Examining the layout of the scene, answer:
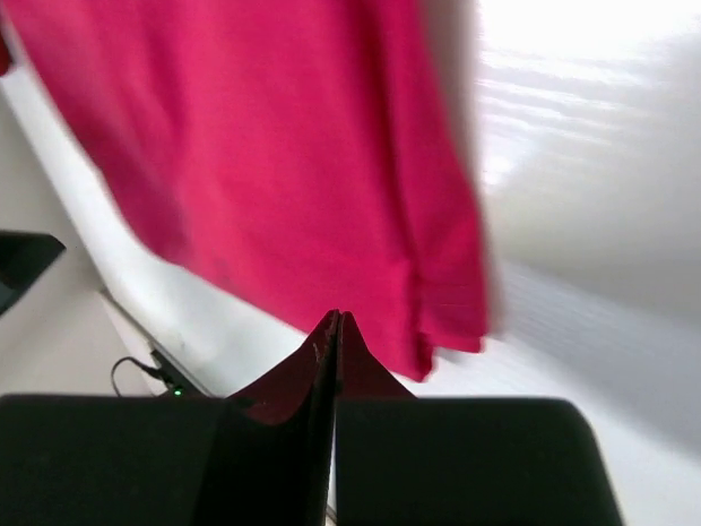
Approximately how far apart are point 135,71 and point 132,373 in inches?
31.33

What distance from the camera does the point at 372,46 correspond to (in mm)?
124

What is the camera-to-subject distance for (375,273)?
0.166 meters

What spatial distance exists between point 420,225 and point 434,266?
0.015m

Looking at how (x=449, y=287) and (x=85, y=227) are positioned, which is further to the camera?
(x=85, y=227)

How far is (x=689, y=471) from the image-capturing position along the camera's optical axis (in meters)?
0.128

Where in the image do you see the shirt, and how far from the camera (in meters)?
(279, 141), 0.168 meters

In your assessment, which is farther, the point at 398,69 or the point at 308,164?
the point at 308,164

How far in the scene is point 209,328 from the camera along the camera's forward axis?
1.348 ft

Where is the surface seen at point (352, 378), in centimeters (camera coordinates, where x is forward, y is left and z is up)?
(8.9, 0.0, -2.3)

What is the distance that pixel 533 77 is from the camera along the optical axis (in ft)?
0.342

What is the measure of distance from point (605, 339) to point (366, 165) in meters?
0.088

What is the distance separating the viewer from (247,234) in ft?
0.740

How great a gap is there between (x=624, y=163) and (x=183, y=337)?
1.604 feet

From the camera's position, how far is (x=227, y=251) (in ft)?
0.829

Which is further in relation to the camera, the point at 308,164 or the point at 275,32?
the point at 308,164

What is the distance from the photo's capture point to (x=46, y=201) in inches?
26.04

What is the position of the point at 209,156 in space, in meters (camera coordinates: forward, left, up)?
(0.212, 0.067, 0.051)
